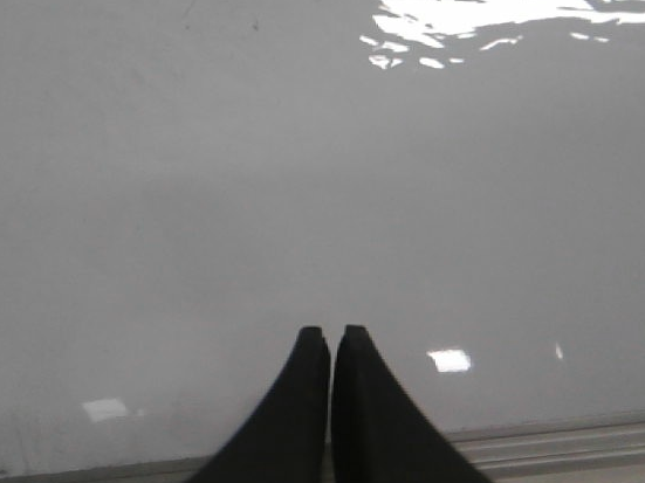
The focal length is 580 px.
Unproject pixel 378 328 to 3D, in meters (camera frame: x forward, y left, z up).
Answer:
(0.152, -0.015, -0.023)

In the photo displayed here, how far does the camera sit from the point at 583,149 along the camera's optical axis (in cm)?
15.3

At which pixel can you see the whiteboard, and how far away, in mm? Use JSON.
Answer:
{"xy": [308, 181], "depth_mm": 159}

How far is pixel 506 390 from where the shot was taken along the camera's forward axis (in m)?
0.147

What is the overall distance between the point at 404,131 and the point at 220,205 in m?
0.055

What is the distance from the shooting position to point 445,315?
5.96 inches

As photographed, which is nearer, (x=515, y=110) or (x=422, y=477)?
(x=422, y=477)

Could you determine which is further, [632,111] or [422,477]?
[632,111]

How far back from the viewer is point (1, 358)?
0.528ft

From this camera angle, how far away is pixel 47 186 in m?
0.166

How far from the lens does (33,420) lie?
158 mm

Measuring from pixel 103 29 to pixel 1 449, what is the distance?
119mm

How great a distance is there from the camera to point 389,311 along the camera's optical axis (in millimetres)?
153

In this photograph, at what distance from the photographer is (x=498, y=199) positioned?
0.154 meters

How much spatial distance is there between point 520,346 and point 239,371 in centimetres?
7.3

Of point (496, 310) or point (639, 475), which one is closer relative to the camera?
point (639, 475)

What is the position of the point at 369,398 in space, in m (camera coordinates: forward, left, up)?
(0.087, -0.007, -0.023)
